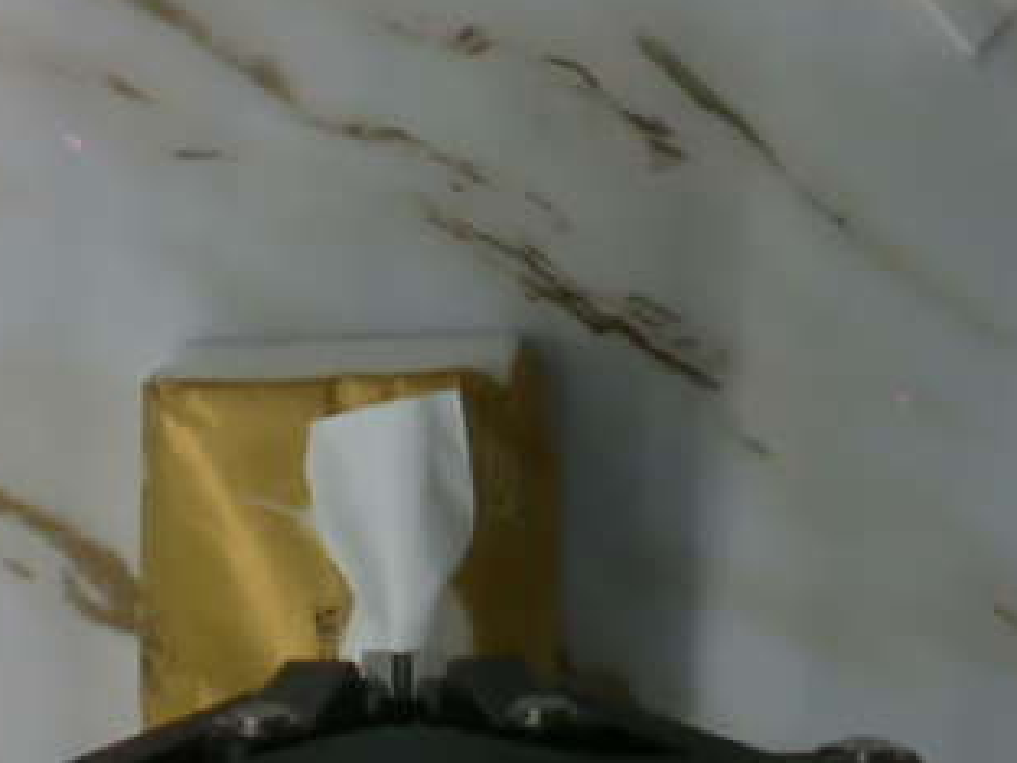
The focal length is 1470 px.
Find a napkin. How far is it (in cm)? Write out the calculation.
Location: (392, 510)
Edges: (315, 531), (474, 517)
Size in pixels = sqrt((474 - 315)^2 + (531 - 517)^2) = 160 px
Physical size: about 3.4 cm
Distance from the camera = focal length * physical size / size in pixels = 1470 * 3.4 / 160 = 31.2 cm
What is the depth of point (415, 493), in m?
0.297
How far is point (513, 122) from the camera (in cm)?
37.0
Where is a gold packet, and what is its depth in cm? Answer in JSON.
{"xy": [233, 526], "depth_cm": 32.4}
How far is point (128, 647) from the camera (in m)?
0.382
